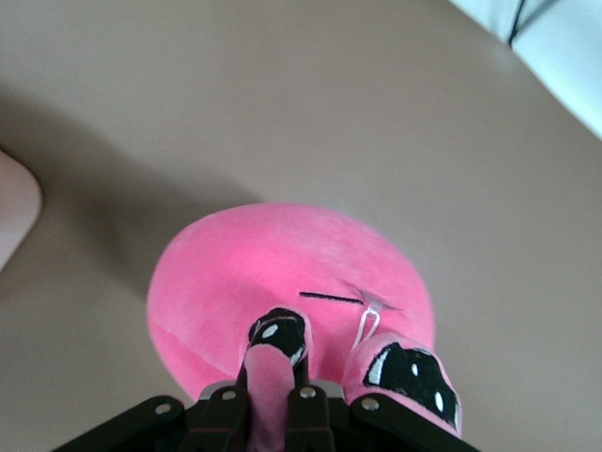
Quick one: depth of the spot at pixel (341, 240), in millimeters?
That's 205 millimeters.
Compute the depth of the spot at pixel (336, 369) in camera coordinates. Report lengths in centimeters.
Close to 16.3 centimeters.
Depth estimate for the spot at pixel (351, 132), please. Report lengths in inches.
Looks like 17.8 inches.
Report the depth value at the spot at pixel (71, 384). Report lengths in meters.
0.419 meters or so.
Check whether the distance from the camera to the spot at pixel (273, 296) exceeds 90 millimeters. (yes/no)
Yes.
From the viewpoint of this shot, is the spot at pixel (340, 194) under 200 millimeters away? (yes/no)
No.
